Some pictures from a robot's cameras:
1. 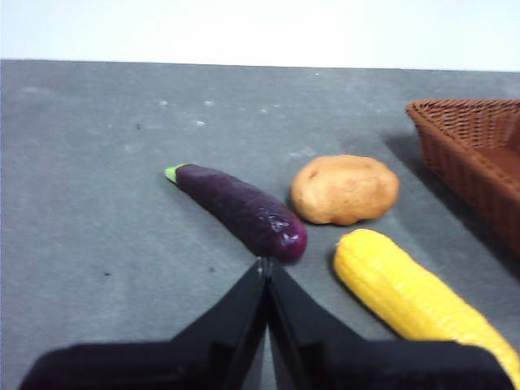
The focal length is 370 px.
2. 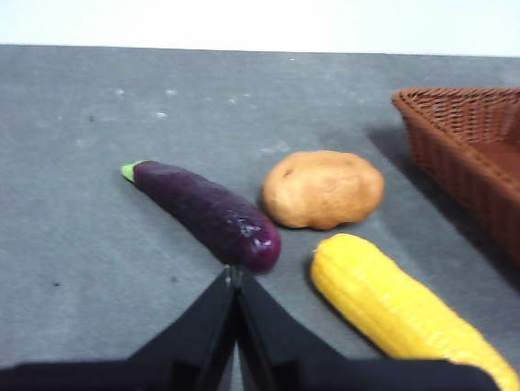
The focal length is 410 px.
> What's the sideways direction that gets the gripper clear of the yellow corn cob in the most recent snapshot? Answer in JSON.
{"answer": "left"}
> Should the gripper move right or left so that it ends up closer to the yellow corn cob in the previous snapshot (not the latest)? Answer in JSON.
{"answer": "right"}
